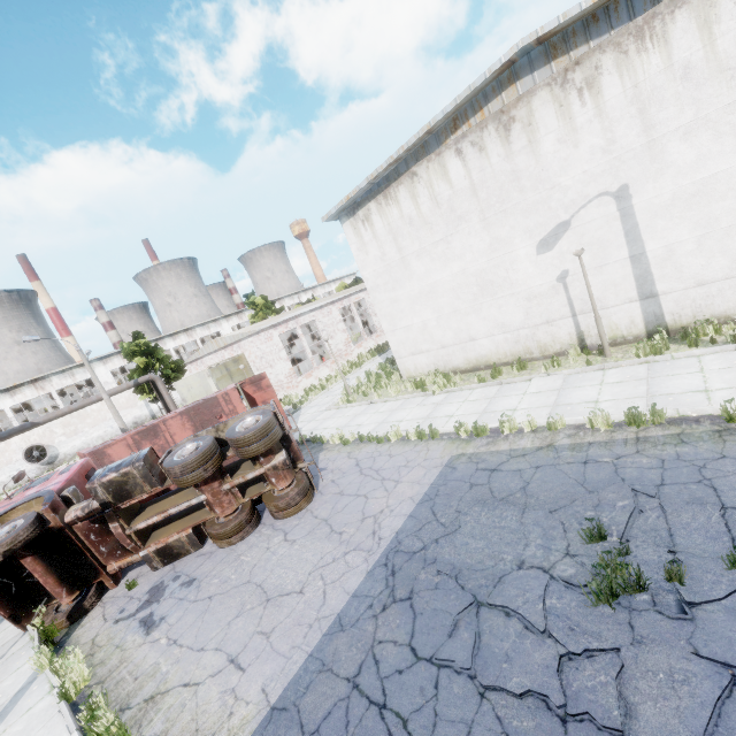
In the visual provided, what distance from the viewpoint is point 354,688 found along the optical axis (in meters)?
4.71

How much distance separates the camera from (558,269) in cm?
1173

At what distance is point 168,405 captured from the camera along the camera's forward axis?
105ft

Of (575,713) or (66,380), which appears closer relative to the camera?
(575,713)

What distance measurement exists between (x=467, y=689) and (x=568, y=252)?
11404 millimetres

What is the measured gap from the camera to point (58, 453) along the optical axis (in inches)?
1607

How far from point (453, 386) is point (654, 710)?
34.8ft

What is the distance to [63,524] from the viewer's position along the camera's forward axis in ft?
29.3

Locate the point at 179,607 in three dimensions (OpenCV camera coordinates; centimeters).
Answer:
(-397, 507, 778)

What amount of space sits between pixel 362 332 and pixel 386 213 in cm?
1653

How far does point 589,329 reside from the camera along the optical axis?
11.9 meters

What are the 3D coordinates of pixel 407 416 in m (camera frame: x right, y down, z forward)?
(1.40, 1.73, 13.02)

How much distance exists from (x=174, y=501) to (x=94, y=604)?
3.01 m

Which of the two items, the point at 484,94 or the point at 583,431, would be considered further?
the point at 484,94

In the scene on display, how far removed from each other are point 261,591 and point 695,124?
14404 millimetres

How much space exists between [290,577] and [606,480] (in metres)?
6.15

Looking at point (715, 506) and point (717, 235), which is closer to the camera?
point (715, 506)

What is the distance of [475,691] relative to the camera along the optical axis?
413 centimetres

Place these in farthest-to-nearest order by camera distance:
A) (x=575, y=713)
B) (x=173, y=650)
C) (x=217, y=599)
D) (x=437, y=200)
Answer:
(x=437, y=200), (x=217, y=599), (x=173, y=650), (x=575, y=713)

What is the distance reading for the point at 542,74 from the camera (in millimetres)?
10117

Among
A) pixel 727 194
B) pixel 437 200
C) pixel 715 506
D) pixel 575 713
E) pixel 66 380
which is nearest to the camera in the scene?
pixel 575 713

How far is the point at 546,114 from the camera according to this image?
1040 cm

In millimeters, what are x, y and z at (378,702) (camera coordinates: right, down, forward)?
(132, 4025, 4434)
